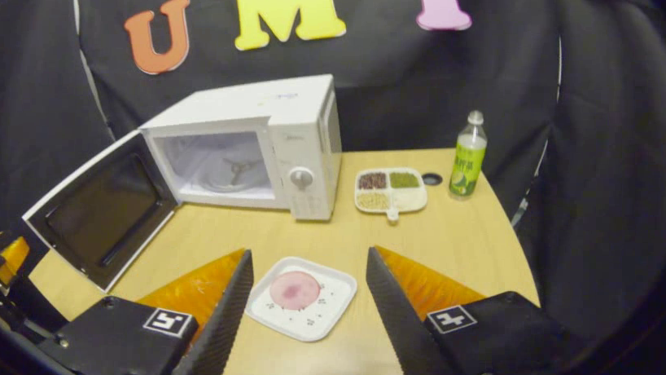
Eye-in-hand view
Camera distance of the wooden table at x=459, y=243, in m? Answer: approx. 0.43 m
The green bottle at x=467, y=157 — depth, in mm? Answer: approx. 458 mm
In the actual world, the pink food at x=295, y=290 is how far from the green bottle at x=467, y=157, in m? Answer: approx. 0.40 m
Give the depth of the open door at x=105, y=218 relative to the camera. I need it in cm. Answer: approx. 34 cm
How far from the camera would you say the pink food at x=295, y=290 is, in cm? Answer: approx. 34 cm
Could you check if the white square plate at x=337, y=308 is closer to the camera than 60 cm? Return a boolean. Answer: true
